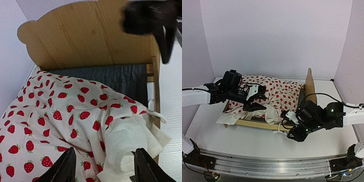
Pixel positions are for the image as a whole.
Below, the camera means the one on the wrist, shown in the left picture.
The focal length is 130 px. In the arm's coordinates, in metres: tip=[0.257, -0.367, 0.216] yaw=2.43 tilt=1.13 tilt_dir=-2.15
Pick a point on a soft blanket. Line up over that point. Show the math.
Soft blanket: pixel (46, 114)
Spot straight below the gripper: (131, 167)
Error right in the picture ≈ -0.138 m
Error up in the picture ≈ 0.087 m
Picture right, in the arm's axes = (cos(yaw), sin(yaw)) = (cos(2.43), sin(2.43)) = (-0.757, 0.653)
Picture up, in the arm's axes = (-sin(yaw), cos(yaw)) = (-0.653, -0.757)
Move = error right × picture right + error up × picture up = -0.138 × (-0.757, 0.653) + 0.087 × (-0.653, -0.757) = (0.048, -0.156) m
Target = tip + move = (0.257, -0.367) + (0.048, -0.156) = (0.305, -0.523) m
Length of the move = √(0.048² + (-0.156)²) = 0.163 m
Lined up to begin with (within 0.02 m)? 0.163 ≥ 0.02, so no
